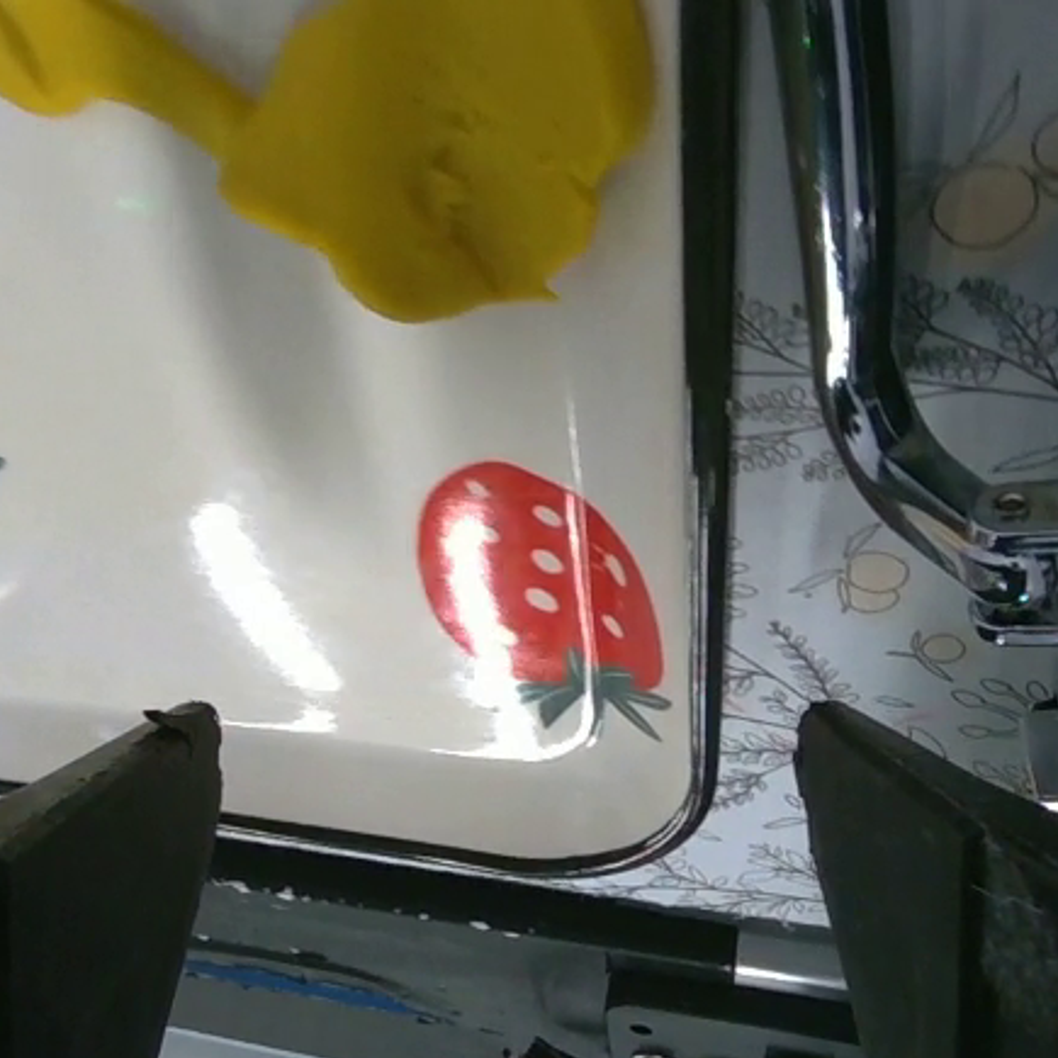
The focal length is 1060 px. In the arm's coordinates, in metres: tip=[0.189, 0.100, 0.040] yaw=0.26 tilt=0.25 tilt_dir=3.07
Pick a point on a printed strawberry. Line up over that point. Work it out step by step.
Printed strawberry: pixel (529, 570)
Spot straight below the gripper: (560, 554)
Error right in the picture ≈ -0.006 m
Error up in the picture ≈ -0.006 m
Picture right, in the arm's axes = (cos(yaw), sin(yaw)) = (cos(0.26), sin(0.26)) = (0.966, 0.257)
Picture up, in the arm's axes = (-sin(yaw), cos(yaw)) = (-0.257, 0.966)
Move = error right × picture right + error up × picture up = -0.006 × (0.966, 0.257) + (-0.006) × (-0.257, 0.966) = (-0.004, -0.007) m
Goal = tip + move = (0.189, 0.100) + (-0.004, -0.007) = (0.185, 0.093) m
Distance to move = √((-0.004)² + (-0.007)²) = 0.008 m
Lined up already (within 0.02 m)? 0.008 < 0.02, so yes
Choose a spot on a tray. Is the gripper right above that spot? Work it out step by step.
Tray: pixel (234, 456)
Spot straight below the gripper: (560, 554)
Error right in the picture ≈ -0.056 m
Error up in the picture ≈ 0.011 m
Picture right, in the arm's axes = (cos(yaw), sin(yaw)) = (cos(0.26), sin(0.26)) = (0.966, 0.257)
Picture up, in the arm's axes = (-sin(yaw), cos(yaw)) = (-0.257, 0.966)
Move = error right × picture right + error up × picture up = -0.056 × (0.966, 0.257) + 0.011 × (-0.257, 0.966) = (-0.057, -0.004) m
Goal = tip + move = (0.189, 0.100) + (-0.057, -0.004) = (0.132, 0.096) m
Distance to move = √((-0.057)² + (-0.004)²) = 0.057 m
Lined up (within 0.02 m)? 0.057 ≥ 0.02, so no
